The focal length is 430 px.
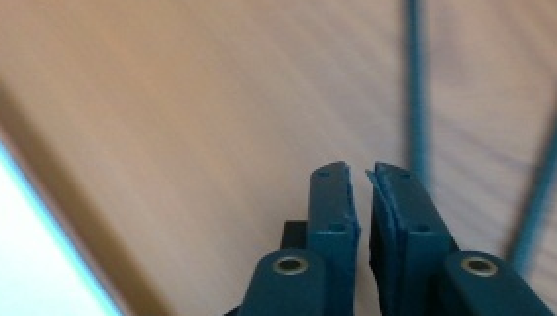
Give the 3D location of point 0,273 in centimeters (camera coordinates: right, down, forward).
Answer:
(-7.6, 3.2, 12.4)

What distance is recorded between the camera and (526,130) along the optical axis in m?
0.13

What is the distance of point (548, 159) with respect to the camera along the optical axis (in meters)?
0.12

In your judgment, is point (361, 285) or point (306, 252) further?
point (361, 285)

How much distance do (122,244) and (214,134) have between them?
41mm

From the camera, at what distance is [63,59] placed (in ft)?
0.47

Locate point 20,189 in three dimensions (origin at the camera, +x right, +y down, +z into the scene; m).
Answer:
(-0.074, 0.009, 0.131)

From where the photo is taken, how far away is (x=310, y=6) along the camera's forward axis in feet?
0.47

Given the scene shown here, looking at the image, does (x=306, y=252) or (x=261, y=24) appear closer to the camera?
(x=306, y=252)

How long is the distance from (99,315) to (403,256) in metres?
0.09

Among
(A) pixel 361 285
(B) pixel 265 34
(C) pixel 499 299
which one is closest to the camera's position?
(C) pixel 499 299

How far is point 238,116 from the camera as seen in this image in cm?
13.4

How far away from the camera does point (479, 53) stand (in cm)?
13.6

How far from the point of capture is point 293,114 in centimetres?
13.3

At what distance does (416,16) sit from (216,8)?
6.6 centimetres

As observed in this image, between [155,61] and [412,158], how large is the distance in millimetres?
86

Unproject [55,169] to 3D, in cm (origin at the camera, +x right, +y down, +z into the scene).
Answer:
(-6.4, 0.4, 13.1)

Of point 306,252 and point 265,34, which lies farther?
point 265,34

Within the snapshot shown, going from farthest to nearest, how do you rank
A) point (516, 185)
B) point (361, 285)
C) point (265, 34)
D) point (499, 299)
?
point (265, 34) > point (516, 185) > point (361, 285) > point (499, 299)

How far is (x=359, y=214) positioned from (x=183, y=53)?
0.256 feet

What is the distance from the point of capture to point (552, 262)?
0.12 metres

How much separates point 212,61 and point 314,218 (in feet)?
0.26

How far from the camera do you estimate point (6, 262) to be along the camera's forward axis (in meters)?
0.12
